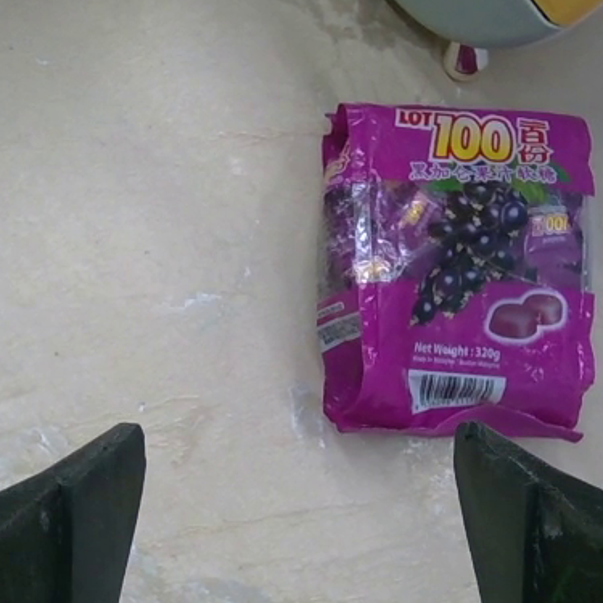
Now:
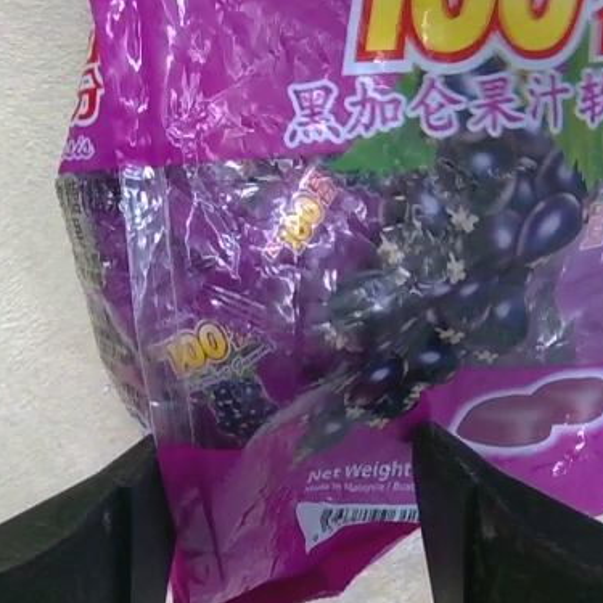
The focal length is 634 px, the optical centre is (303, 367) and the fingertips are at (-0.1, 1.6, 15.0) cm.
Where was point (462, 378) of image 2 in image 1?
[487, 292]
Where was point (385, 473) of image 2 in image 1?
[454, 353]
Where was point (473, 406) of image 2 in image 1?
[494, 309]
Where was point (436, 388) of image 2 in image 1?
[475, 296]
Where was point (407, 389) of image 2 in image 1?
[462, 294]
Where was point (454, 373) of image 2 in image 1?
[483, 287]
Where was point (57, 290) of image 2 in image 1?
[288, 282]
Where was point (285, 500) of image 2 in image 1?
[402, 361]
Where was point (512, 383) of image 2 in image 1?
[511, 295]
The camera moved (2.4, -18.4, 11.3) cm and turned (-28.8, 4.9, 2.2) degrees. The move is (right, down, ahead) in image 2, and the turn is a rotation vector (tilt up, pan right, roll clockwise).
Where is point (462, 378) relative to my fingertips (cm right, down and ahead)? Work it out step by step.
Same point in image 1: (487, 292)
Lens distortion: small
Corrected for the turn = (487, 292) rotated by (28.8, -4.9, -2.2) degrees = (451, -87)
Disparity in y = -87 - 378 = -465 px
Pixels from centre = -87 - 367 = -454 px
Depth = (focal length · move down - pixels from centre · move ahead) / disparity = (634 · (-18.4) - (-454) · 11.3) / (-465) = (-11665.6 - (-5130.2)) / (-465) = -6535.4 / (-465) = 14.1 cm
Right of the camera = (x - centre x) · depth / focal length = (462 - 303) · 14.1 / 634 = 3.5 cm
Down from the camera = (y - centre y) · depth / focal length = (378 - 367) · 14.1 / 634 = 0.2 cm
Offset = (right, down, depth) - fingertips = (3.5, 0.2, 14.1) - (-0.1, 1.6, 15.0) = (3.6, -1.4, -0.9) cm
Would closing now pinch that exact spot? maybe
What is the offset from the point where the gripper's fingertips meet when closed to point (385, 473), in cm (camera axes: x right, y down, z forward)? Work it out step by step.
Same point in image 1: (454, 353)
Lens distortion: small
Corrected for the turn = (454, 353) rotated by (28.8, -4.9, -2.2) degrees = (408, -3)
Disparity in y = -3 - 473 = -476 px
Pixels from centre = -3 - 367 = -370 px
Depth = (focal length · move down - pixels from centre · move ahead) / disparity = (634 · (-18.4) - (-370) · 11.3) / (-476) = (-11665.6 - (-4181)) / (-476) = -7484.6 / (-476) = 15.7 cm
Right of the camera = (x - centre x) · depth / focal length = (385 - 303) · 15.7 / 634 = 2.0 cm
Down from the camera = (y - centre y) · depth / focal length = (473 - 367) · 15.7 / 634 = 2.6 cm
Offset = (right, down, depth) - fingertips = (2.0, 2.6, 15.7) - (-0.1, 1.6, 15.0) = (2.1, 1.0, 0.7) cm
Would closing now pinch that exact spot? maybe
